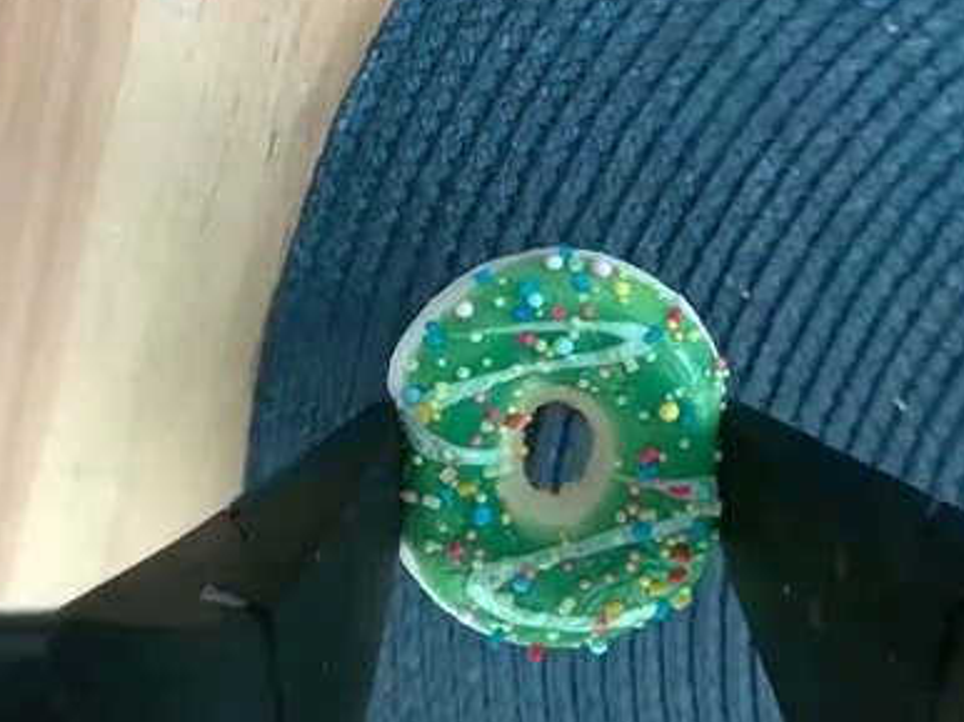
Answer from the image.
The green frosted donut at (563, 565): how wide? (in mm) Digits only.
38

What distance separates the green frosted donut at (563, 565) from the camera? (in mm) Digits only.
98

